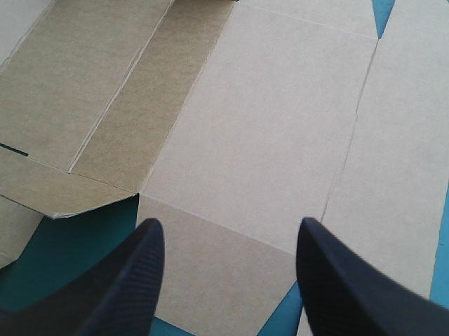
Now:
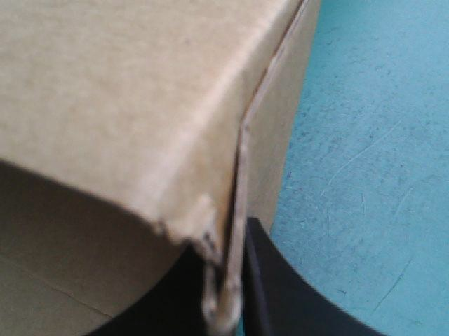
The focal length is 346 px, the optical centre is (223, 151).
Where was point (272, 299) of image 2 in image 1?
on the gripper
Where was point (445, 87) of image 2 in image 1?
out of view
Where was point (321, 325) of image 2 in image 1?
on the gripper
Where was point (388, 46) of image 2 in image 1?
out of view
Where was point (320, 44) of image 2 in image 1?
out of view
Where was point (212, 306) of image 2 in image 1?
on the gripper
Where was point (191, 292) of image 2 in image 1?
on the gripper
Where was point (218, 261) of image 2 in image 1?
on the gripper
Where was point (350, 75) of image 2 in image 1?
out of view
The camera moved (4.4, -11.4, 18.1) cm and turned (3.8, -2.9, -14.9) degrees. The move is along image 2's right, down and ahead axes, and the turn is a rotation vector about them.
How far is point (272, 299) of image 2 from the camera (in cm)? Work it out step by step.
In image 1: it moves with the camera, so can't triangulate
Estimated depth ~ 7.2 cm
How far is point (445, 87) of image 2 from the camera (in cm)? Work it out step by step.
In image 1: out of view, so can't triangulate
Estimated depth ~ 29.6 cm
